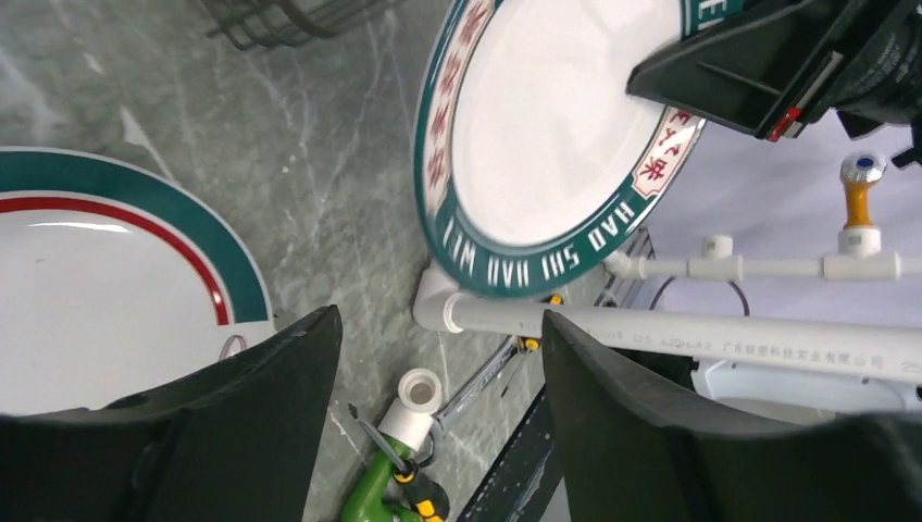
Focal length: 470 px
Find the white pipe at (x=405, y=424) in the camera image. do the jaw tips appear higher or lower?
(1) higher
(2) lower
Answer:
1
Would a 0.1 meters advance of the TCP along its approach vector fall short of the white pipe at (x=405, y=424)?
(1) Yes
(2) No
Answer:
2
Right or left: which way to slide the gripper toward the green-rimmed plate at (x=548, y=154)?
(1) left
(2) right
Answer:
2
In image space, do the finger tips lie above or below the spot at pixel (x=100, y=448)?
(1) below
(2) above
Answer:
2
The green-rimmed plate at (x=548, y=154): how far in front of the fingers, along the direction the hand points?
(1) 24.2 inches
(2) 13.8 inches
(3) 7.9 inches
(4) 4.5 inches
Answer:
4
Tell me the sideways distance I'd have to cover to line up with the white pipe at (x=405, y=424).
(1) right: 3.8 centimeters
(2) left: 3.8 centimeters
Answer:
2
